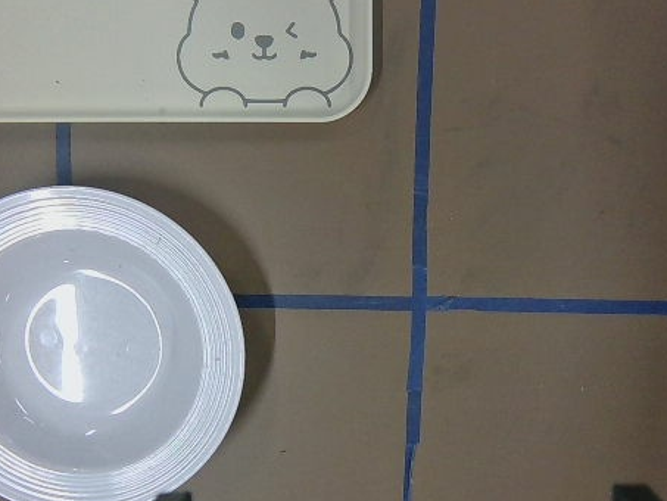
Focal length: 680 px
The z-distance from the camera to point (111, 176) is 19 inches.
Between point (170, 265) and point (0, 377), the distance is 6 inches.
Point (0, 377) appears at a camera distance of 19 inches.
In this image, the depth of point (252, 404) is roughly 19 inches.
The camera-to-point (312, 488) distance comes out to 20 inches.
